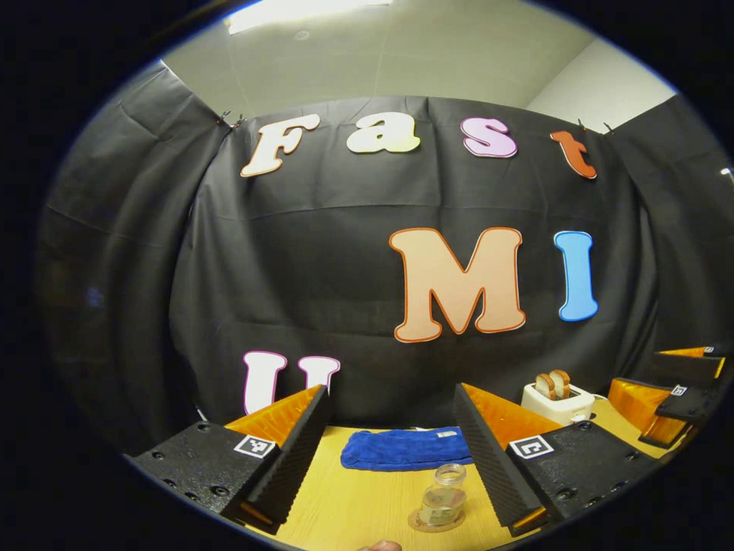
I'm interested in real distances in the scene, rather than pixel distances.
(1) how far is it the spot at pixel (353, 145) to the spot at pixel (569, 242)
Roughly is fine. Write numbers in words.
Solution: seventy-four centimetres
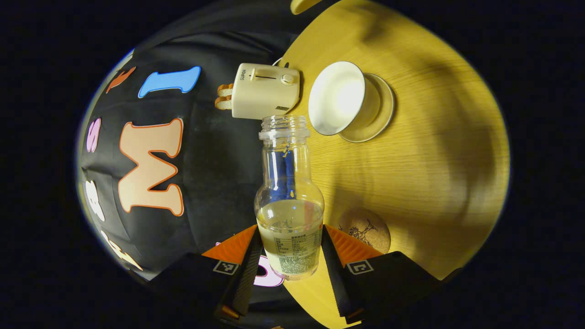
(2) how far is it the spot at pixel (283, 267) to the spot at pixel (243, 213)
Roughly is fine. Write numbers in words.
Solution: forty-three centimetres
